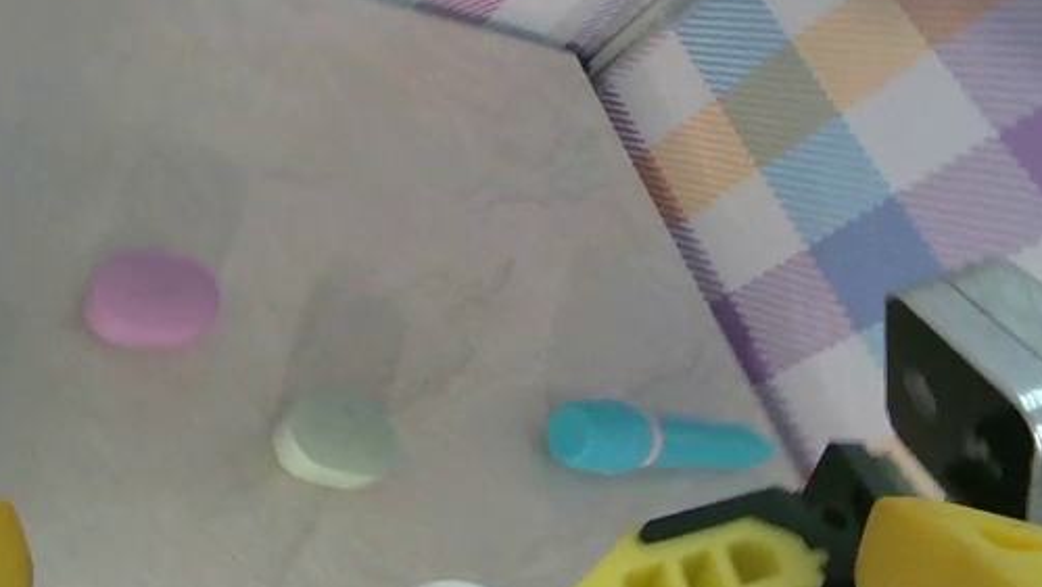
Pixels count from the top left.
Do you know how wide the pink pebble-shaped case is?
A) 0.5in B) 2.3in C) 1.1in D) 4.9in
B) 2.3in
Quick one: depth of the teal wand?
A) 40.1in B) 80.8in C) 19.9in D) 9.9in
C) 19.9in
